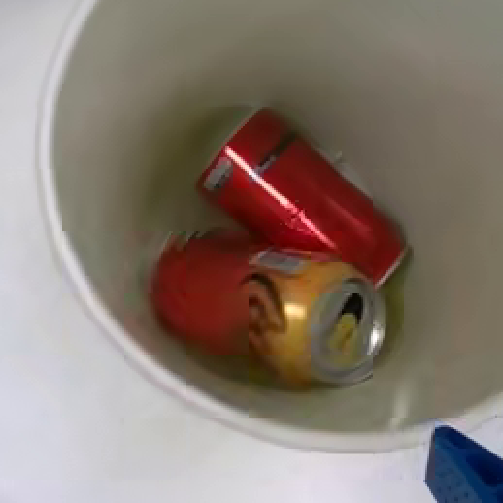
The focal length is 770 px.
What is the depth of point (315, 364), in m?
0.35
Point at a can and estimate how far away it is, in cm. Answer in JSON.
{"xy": [305, 319], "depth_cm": 35.2}
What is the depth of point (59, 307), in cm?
49.2
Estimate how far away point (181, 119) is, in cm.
42.4
